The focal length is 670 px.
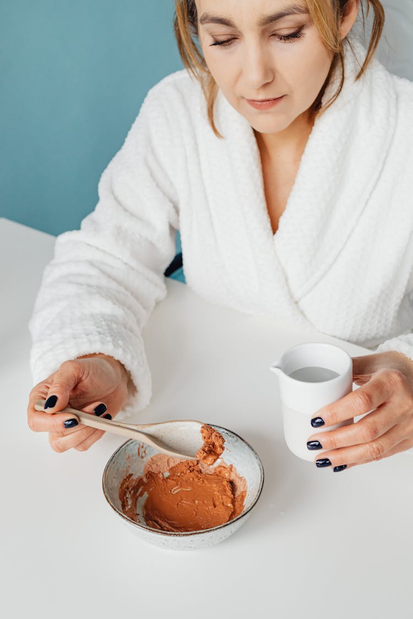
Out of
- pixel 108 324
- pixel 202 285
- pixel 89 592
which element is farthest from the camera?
pixel 202 285

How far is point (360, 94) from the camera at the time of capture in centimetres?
120

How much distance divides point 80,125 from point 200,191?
1281 mm

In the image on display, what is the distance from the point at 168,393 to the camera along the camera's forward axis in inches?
42.6

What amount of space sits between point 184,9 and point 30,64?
1439 millimetres

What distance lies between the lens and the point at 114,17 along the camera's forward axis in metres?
2.14

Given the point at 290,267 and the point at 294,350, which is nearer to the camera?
the point at 294,350

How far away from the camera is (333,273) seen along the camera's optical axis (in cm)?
128

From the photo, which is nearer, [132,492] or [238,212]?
[132,492]

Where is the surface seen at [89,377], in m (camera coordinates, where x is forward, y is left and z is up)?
(1.01, 0.18, -0.10)

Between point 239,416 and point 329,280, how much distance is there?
39 centimetres

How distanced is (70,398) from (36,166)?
6.11 feet

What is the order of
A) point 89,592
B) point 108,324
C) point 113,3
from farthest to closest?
point 113,3, point 108,324, point 89,592

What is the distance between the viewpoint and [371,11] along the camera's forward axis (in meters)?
1.22

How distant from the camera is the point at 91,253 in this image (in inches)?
51.0

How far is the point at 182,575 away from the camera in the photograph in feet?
2.55

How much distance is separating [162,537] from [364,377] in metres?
0.35

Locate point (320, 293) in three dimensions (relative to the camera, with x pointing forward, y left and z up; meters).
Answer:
(1.29, -0.22, 0.03)

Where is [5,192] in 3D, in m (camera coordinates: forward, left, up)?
(2.80, 0.84, 0.49)

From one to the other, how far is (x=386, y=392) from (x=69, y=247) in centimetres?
72

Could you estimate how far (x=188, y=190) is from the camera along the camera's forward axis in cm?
137

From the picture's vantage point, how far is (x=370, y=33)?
1.23 meters

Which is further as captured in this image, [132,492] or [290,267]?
[290,267]
